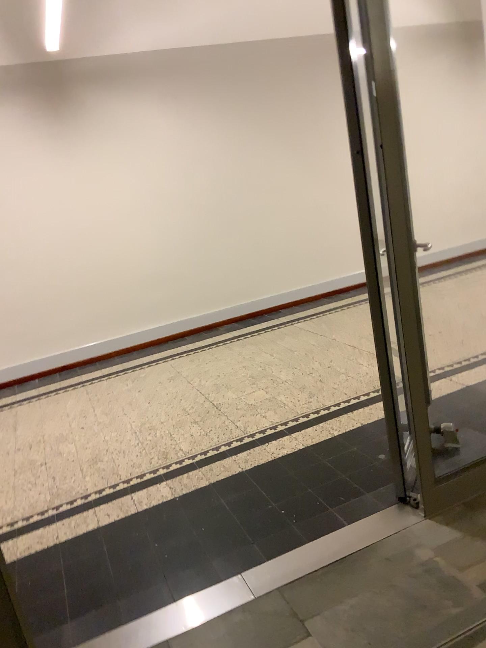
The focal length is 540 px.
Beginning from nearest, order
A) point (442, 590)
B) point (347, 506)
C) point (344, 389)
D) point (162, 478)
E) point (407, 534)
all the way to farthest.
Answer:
point (442, 590), point (407, 534), point (347, 506), point (162, 478), point (344, 389)

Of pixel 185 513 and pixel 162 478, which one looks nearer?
pixel 185 513

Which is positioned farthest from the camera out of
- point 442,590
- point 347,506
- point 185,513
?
point 185,513

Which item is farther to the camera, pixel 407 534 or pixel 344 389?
pixel 344 389

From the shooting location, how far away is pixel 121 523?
271 centimetres

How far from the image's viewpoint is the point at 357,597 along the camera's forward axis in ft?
6.39

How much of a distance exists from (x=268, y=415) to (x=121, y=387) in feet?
5.68

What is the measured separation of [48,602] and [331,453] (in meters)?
1.56

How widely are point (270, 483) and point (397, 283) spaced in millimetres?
1300

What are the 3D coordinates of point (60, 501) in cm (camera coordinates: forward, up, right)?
(306, -105, -103)

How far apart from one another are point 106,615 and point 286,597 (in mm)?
712

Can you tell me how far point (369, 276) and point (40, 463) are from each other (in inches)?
103

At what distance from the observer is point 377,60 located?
1900 mm

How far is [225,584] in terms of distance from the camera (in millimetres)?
2152

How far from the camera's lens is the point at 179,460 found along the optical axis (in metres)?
3.24

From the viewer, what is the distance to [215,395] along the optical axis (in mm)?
4168

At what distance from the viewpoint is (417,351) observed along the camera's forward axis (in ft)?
7.39

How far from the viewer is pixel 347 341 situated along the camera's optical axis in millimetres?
4766

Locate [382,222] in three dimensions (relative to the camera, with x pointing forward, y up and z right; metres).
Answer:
(2.06, 0.36, 0.54)

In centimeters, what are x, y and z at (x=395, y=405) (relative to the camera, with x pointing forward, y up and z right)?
(245, -40, 70)

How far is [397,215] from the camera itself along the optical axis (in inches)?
80.3

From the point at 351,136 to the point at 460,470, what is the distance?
1.61 metres

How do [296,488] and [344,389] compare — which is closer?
[296,488]
